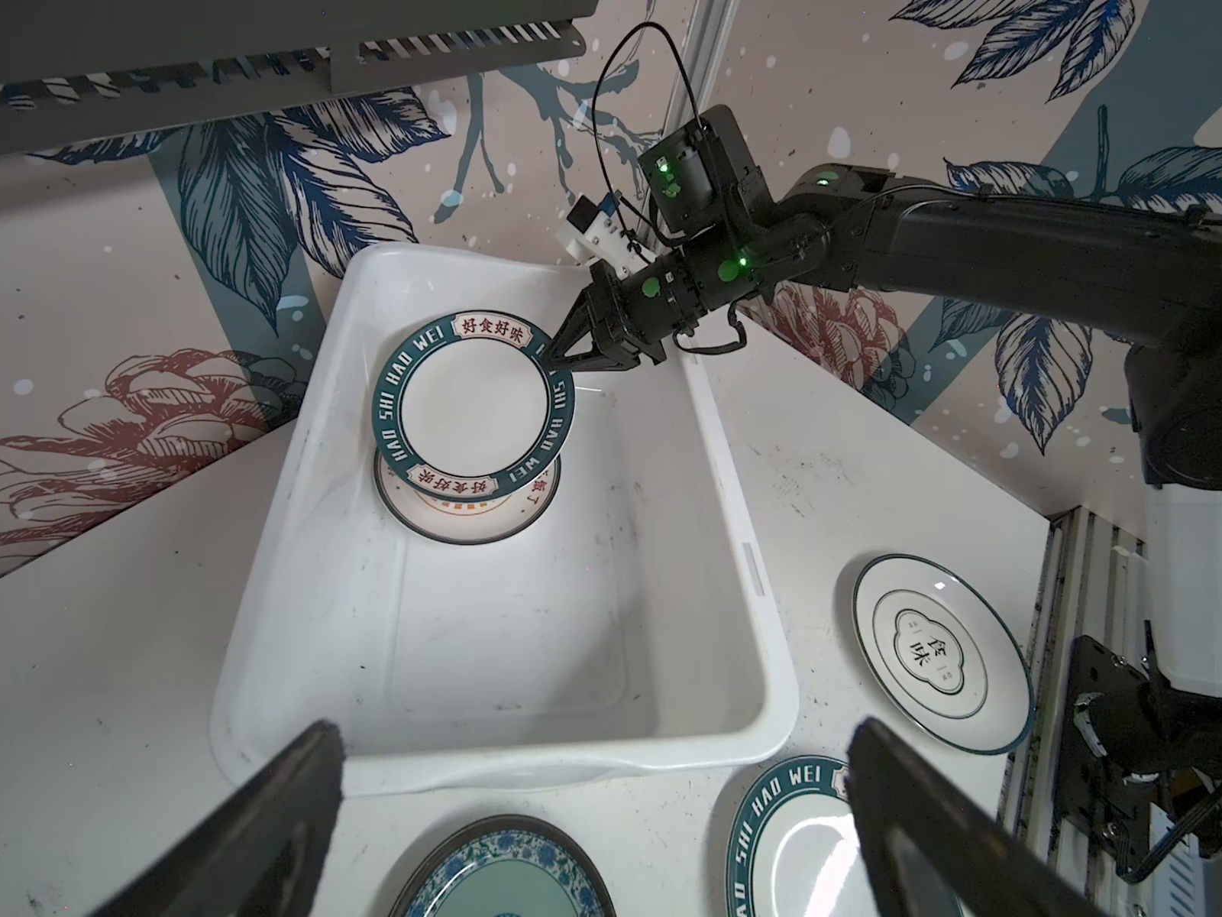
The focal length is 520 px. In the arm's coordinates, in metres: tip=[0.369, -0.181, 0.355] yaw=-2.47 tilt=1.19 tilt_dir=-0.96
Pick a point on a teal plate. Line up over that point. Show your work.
Teal plate: at (507, 867)
Spot straight below the gripper: (504, 880)
Gap right in the picture ≈ 0.002 m
Gap up in the picture ≈ 0.007 m
Picture right, in the arm's axes = (cos(yaw), sin(yaw)) = (cos(-2.47), sin(-2.47)) = (-0.783, -0.622)
Picture up, in the arm's axes = (-sin(yaw), cos(yaw)) = (0.622, -0.783)
Move = gap right × picture right + gap up × picture up = 0.002 × (-0.783, -0.622) + 0.007 × (0.622, -0.783) = (0.003, -0.007) m
Target = tip + move = (0.369, -0.181) + (0.003, -0.007) = (0.372, -0.188) m
Distance to move = √(0.003² + (-0.007)²) = 0.008 m
Lined up to begin with (within 0.02 m)? 0.008 < 0.02, so yes
